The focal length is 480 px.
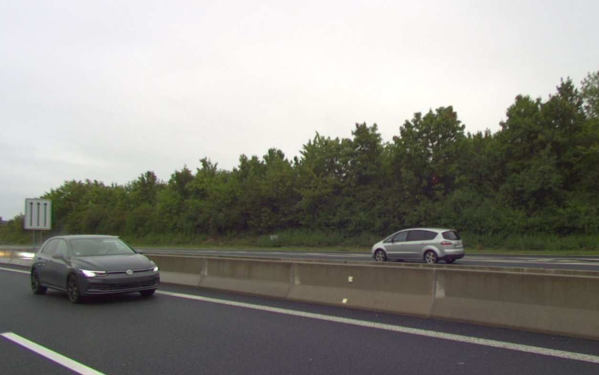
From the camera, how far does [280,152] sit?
2345 inches

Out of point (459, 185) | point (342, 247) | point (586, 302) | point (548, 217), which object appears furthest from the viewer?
point (342, 247)

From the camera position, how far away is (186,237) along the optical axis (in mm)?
60727

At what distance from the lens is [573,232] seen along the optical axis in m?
32.1

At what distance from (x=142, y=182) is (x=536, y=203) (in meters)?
57.0

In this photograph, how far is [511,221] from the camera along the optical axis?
3466cm

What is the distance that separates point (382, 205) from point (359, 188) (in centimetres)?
331

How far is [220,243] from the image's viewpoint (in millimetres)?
55515

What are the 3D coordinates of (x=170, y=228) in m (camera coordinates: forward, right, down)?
(63.33, -16.46, 5.16)

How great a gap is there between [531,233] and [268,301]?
2945cm

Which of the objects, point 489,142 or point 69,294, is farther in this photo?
point 489,142

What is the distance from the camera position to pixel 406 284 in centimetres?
810

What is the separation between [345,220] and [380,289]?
36.4 meters

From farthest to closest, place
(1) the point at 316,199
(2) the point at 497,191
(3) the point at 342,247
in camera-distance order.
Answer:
1. (1) the point at 316,199
2. (3) the point at 342,247
3. (2) the point at 497,191

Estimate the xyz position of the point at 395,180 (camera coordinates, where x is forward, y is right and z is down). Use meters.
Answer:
(48.57, 9.88, -0.70)

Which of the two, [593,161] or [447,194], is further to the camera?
[447,194]

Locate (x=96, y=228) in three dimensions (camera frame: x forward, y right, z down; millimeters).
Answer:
(78528, -31813, 6468)

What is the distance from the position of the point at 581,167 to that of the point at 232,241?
3577 centimetres

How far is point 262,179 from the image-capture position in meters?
58.5

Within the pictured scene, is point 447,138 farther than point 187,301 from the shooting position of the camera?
Yes

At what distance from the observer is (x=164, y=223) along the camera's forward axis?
64.2 meters

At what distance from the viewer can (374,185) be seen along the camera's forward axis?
4579 centimetres

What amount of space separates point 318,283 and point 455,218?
30.4 metres
